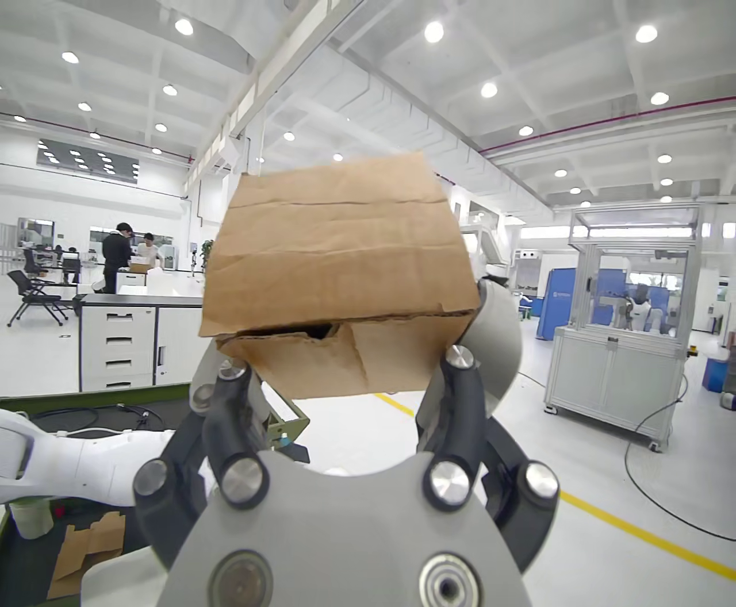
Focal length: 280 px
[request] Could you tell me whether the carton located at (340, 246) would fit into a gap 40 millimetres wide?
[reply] no
